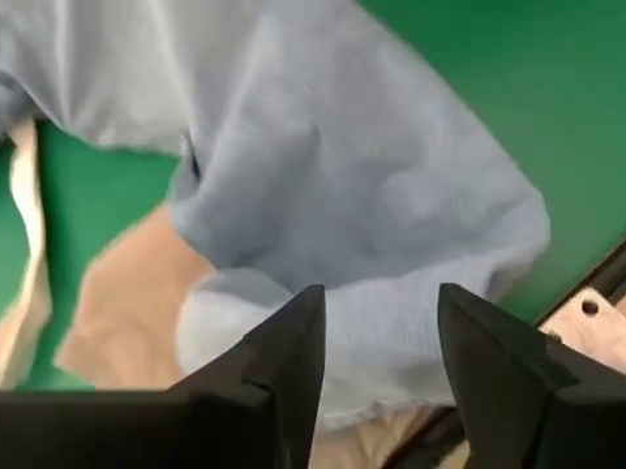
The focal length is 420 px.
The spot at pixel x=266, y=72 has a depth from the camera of 28.8 cm.
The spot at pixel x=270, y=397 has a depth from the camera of 5.6 cm.
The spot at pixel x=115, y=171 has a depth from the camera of 38.2 cm.
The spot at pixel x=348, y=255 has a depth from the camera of 28.9 cm.
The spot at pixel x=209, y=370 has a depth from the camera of 6.4 cm.
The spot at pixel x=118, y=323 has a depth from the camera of 33.3 cm.
